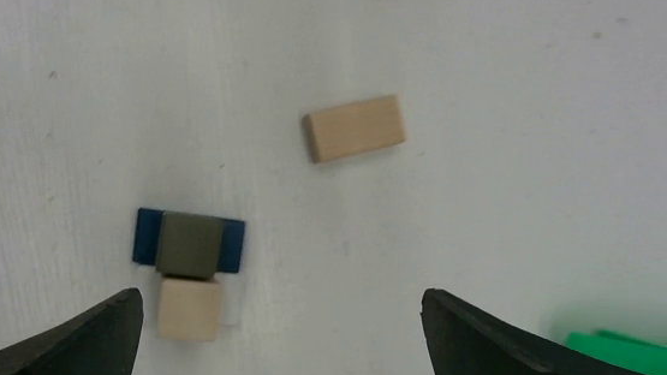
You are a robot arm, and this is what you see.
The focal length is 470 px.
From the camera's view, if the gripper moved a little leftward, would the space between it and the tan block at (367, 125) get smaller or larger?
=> larger
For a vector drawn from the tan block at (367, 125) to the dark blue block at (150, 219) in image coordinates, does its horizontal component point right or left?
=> left
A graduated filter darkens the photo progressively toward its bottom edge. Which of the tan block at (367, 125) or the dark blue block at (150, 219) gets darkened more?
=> the dark blue block
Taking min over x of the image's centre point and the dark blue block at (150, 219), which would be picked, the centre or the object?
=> the object
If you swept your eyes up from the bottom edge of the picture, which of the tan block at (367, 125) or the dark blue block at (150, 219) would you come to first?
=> the dark blue block
